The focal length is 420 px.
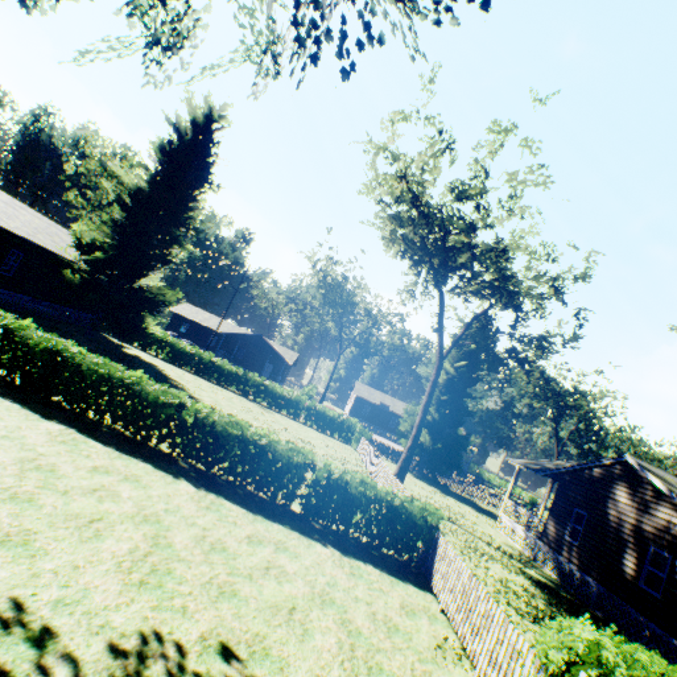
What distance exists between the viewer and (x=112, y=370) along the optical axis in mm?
13163

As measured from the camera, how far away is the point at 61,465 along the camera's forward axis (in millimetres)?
9568

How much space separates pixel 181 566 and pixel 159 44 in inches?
523

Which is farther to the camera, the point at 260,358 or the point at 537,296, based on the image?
the point at 260,358

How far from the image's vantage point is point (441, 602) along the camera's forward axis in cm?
1106

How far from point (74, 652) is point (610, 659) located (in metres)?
7.51

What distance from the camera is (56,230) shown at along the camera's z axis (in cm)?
3247

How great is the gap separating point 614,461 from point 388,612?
15534 millimetres

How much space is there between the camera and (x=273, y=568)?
930 centimetres

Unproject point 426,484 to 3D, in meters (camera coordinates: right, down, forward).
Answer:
(7.17, 11.80, 34.52)

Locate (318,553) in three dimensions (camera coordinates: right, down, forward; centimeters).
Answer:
(-50, 555, 1115)

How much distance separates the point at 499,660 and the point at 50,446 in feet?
34.9

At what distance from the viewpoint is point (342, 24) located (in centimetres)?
717

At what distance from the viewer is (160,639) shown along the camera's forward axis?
19.4 ft

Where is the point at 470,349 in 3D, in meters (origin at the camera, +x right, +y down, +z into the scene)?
(11.96, 0.92, 38.11)

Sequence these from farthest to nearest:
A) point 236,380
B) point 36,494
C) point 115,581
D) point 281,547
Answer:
point 236,380, point 281,547, point 36,494, point 115,581

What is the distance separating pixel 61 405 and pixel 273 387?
25.2 metres

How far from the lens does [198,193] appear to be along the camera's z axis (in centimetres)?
3391

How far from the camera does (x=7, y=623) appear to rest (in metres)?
5.10

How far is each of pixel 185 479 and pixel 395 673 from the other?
7.18 metres

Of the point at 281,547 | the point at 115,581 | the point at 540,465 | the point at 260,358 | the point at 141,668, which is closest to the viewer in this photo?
the point at 141,668

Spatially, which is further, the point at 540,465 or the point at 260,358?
the point at 260,358

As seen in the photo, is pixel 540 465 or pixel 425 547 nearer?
pixel 425 547
